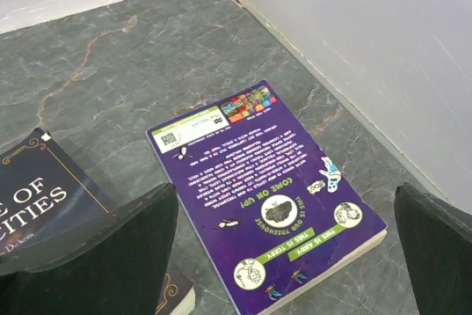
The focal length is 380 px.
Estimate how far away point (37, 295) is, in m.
0.07
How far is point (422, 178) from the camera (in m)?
0.42
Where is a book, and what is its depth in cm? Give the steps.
Pixel: (285, 224)
Edge pixels: (195, 230), (331, 161)
Apparent size = sqrt((331 - 195)**2 + (230 - 161)**2) = 153 px
Real size ~ 13.0 cm
Depth = focal length * real size / apparent size = 380 * 13.0 / 153 = 32.3 cm
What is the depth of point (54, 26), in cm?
46.9
